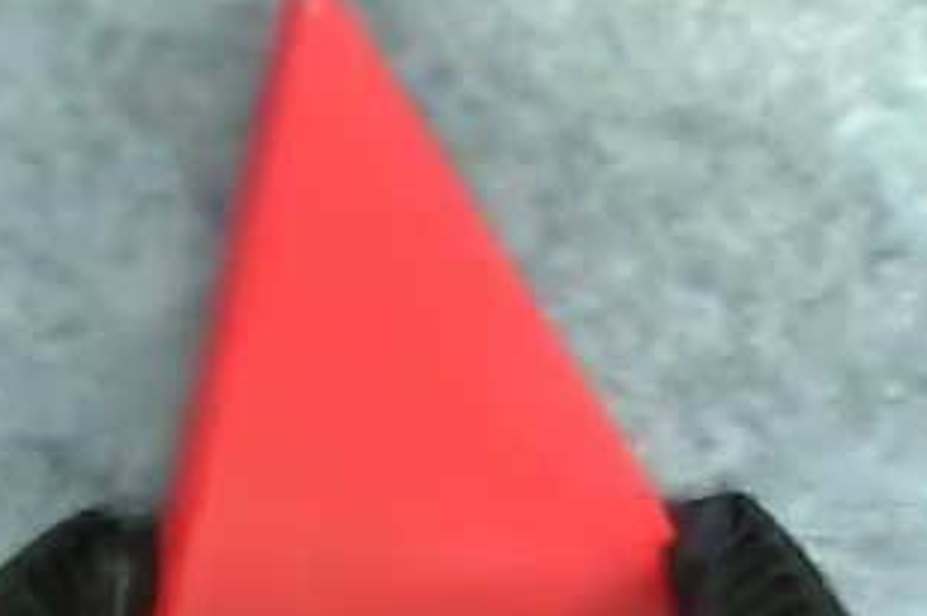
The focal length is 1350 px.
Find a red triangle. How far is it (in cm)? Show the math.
Location: (423, 530)
Edge pixels: (190, 443), (662, 551)
Size in pixels = √((662 - 190)² + (551 - 443)²) = 484 px
True size ≈ 3.7 cm
Depth = focal length × true size / size in pixels = 1350 × 3.7 / 484 = 10.3 cm
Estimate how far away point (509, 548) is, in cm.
10.2
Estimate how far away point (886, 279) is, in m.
0.097
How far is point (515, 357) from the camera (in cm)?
9.6
